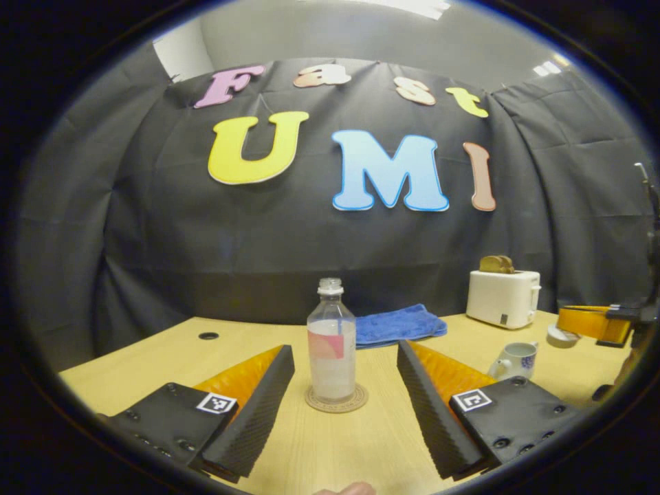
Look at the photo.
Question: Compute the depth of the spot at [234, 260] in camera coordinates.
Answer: Approximately 629 mm.

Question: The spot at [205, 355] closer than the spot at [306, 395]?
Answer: no

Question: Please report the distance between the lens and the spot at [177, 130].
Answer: Estimated at 641 mm.

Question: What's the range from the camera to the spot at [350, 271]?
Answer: It's 648 mm away.

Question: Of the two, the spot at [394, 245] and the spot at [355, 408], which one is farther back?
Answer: It's the spot at [394, 245].

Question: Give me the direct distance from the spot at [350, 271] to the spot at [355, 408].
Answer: They're about 450 mm apart.

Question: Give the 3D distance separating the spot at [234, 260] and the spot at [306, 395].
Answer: Roughly 489 mm.

